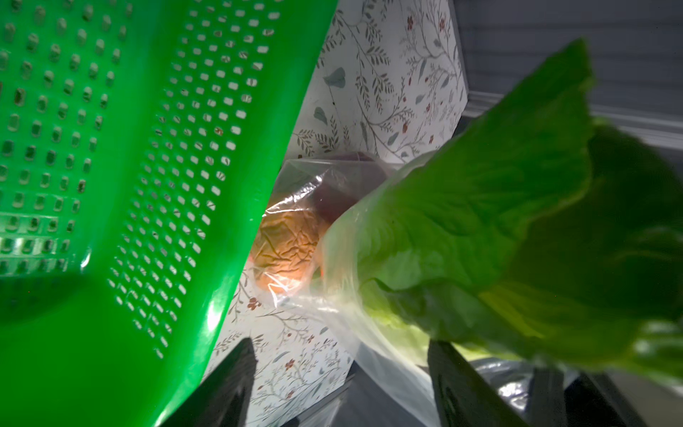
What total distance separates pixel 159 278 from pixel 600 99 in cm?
69.2

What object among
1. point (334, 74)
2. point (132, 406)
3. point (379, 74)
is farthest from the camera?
point (379, 74)

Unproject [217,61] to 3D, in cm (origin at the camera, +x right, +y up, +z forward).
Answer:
(-6.3, 7.2, 12.2)

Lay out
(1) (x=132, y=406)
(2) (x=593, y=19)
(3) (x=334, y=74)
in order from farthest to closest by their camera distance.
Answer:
(2) (x=593, y=19) > (3) (x=334, y=74) > (1) (x=132, y=406)

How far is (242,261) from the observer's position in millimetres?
120

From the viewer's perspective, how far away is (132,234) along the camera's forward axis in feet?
0.467

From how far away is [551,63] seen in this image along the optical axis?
65mm

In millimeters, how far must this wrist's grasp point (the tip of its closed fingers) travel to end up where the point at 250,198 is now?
74

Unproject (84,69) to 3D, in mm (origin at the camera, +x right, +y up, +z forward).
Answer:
(-132, 69, 123)

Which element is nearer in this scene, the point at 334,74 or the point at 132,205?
the point at 132,205

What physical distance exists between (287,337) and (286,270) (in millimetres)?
180

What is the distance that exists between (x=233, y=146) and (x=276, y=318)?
25.8cm

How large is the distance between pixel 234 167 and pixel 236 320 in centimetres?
21.0

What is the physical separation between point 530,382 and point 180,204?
0.725ft

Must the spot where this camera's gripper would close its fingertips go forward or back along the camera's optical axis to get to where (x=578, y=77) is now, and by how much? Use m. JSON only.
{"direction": "back", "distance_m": 0.034}

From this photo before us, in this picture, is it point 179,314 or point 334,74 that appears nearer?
point 179,314

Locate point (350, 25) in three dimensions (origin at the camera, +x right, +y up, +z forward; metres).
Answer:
(0.010, 0.176, 0.239)

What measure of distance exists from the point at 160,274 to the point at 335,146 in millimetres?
208

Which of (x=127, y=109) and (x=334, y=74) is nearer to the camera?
(x=127, y=109)

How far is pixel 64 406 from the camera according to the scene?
0.118 meters

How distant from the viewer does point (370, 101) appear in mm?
301

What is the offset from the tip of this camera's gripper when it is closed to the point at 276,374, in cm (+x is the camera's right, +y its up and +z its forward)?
(-9.7, -17.6, 26.8)

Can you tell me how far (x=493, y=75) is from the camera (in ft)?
1.664

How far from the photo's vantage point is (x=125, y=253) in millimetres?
144

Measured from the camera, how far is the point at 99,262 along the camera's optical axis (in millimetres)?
151

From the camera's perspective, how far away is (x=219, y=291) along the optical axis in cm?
11.9

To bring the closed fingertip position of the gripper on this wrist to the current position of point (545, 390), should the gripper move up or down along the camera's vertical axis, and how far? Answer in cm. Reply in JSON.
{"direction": "down", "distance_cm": 4.1}
